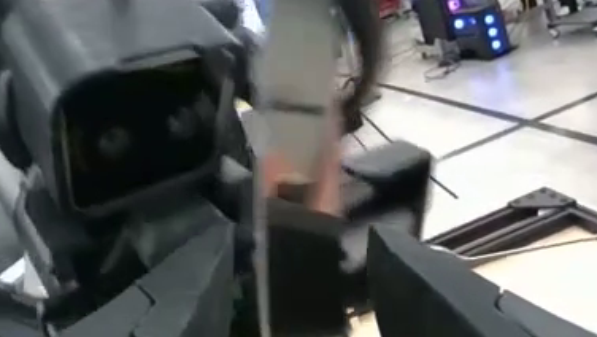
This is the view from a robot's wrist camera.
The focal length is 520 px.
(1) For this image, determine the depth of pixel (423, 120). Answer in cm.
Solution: 410.7 centimeters.
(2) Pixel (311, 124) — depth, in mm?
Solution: 95 millimeters.
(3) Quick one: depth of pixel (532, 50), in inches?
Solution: 192.2 inches.
